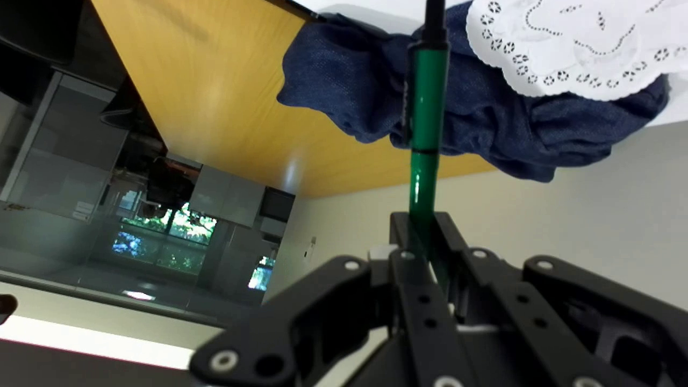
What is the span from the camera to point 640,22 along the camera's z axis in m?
0.383

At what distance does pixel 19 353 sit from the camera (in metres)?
2.442

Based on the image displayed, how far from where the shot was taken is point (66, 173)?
4.003 metres

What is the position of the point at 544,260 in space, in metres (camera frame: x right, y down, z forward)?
(0.061, 0.020, 0.122)

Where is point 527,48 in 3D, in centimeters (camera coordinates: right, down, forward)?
(20.4, -16.6, 44.8)

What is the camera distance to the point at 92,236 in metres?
4.141

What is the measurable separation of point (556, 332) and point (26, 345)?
3.419 meters

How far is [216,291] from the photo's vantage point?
4.588 meters

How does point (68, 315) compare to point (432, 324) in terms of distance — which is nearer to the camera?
point (432, 324)

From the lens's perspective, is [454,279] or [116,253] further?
[116,253]

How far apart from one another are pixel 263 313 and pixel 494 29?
17.39 inches

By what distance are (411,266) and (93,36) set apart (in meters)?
3.864

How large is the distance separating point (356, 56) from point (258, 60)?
292 millimetres

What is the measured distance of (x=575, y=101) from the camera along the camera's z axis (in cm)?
52.3

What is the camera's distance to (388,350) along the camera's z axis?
0.090m

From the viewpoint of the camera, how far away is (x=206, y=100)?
1.089 m

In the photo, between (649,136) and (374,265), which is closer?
(374,265)

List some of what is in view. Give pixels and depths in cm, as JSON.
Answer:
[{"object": "pen", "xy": [428, 101], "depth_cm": 13.7}]
